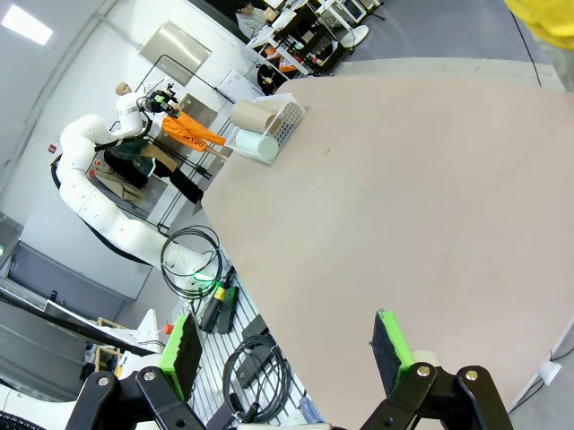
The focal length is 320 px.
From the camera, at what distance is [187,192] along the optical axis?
3756 millimetres

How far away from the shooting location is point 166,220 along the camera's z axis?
4394 millimetres

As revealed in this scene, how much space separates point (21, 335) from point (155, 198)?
8.241 ft

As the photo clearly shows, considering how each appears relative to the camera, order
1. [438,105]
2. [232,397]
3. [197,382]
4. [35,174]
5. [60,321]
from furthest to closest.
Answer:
[35,174] → [197,382] → [232,397] → [60,321] → [438,105]

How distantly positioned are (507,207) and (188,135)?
3.688 m

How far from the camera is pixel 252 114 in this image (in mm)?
927

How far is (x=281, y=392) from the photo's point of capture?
674mm

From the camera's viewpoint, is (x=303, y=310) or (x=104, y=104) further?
(x=104, y=104)

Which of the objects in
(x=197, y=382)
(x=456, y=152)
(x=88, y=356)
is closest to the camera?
(x=456, y=152)

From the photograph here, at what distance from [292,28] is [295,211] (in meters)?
2.658

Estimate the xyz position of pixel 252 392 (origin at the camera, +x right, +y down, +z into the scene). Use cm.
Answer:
(-9.1, 41.8, 74.2)

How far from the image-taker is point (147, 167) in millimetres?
3427

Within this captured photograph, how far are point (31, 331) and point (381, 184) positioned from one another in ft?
12.061

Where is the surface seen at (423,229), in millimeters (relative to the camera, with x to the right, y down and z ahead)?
(194, 5, 442)

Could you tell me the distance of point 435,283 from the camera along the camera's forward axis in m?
0.391

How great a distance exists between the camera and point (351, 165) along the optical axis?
642mm

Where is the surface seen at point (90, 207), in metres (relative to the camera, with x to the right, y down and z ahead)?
(-0.632, -0.060, 0.905)

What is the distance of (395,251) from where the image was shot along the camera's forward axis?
46.5 cm

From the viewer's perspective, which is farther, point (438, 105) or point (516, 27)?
point (516, 27)

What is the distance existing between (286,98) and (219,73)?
142.52 inches

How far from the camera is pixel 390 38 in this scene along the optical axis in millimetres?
2501

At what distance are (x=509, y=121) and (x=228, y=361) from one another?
2.768 feet

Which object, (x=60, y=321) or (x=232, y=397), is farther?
(x=232, y=397)
